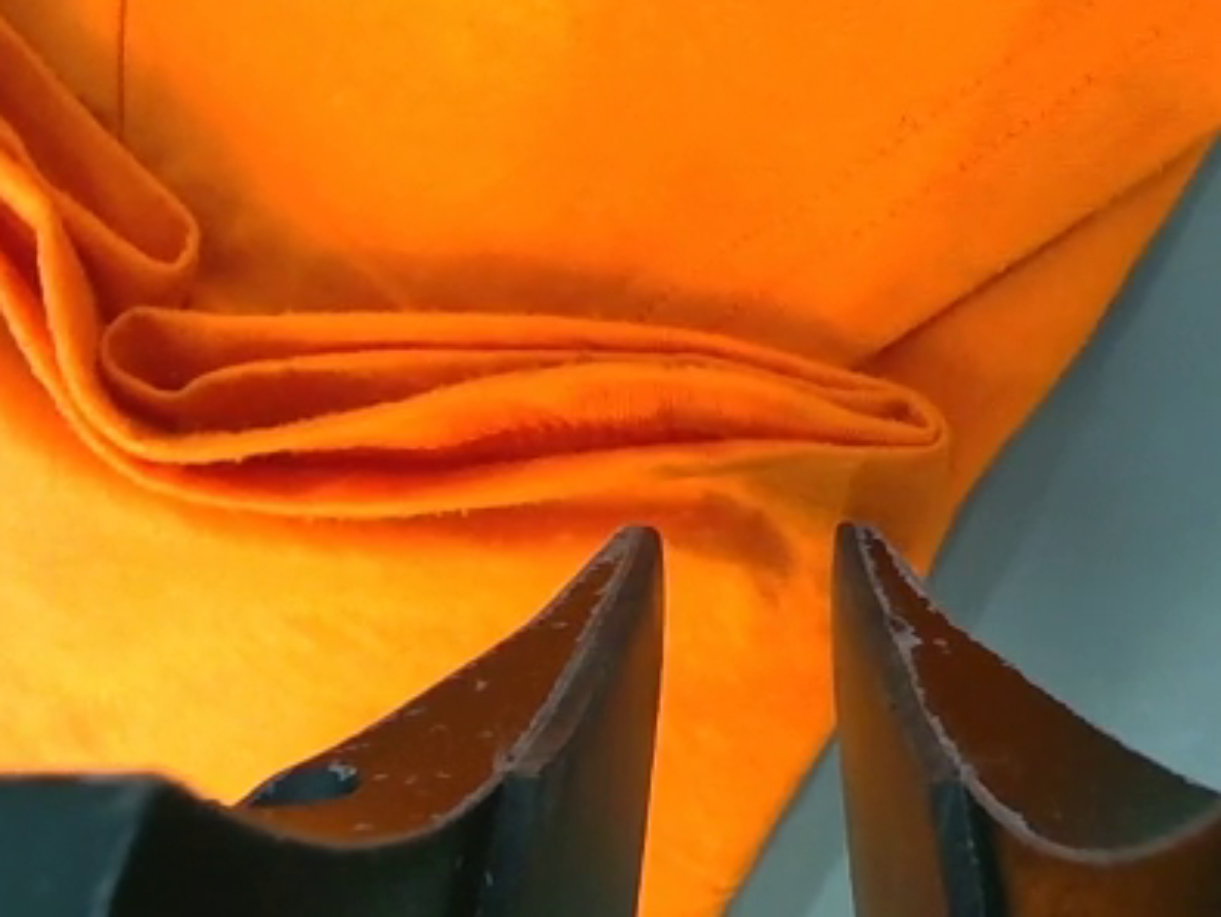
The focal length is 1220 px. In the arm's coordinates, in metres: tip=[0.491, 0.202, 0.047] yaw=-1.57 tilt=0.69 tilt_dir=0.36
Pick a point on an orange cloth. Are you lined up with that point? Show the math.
Orange cloth: at (419, 113)
Going straight down, the gripper lands at: (770, 521)
Offset right in the image ≈ -0.052 m
Offset up in the image ≈ 0.052 m
Image right, in the arm's axes = (cos(yaw), sin(yaw)) = (cos(-1.57), sin(-1.57)) = (0.001, -1.000)
Image up, in the arm's axes = (-sin(yaw), cos(yaw)) = (1.000, 0.001)
Move = offset right × image right + offset up × image up = -0.052 × (0.001, -1.000) + 0.052 × (1.000, 0.001) = (0.052, 0.052) m
New position = tip + move = (0.491, 0.202) + (0.052, 0.052) = (0.543, 0.254) m
Distance to move = √(0.052² + 0.052²) = 0.074 m
Lined up (within 0.02 m)? 0.074 ≥ 0.02, so no
